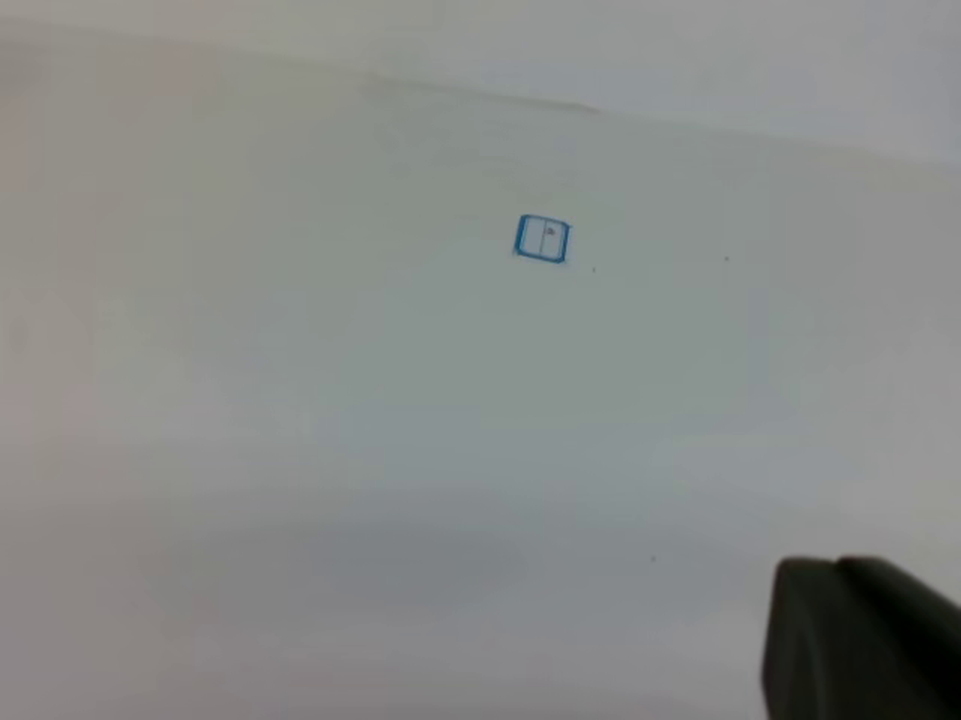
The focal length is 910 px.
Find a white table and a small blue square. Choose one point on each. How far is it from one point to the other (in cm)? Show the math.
White table: at (299, 422), depth ≈ 34.4 cm
Small blue square: at (541, 239), depth ≈ 46.6 cm
Difference in the image plane ≈ 13.5 cm
Depth difference = 46.6 - 34.4 = 12.2 cm
Straight-line distance = √(difference in the image plane² + depth difference²) = √(13.5² + 12.2²) = 18.2 cm
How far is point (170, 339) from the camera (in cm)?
36.1
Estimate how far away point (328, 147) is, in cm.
48.5
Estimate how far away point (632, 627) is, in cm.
31.1
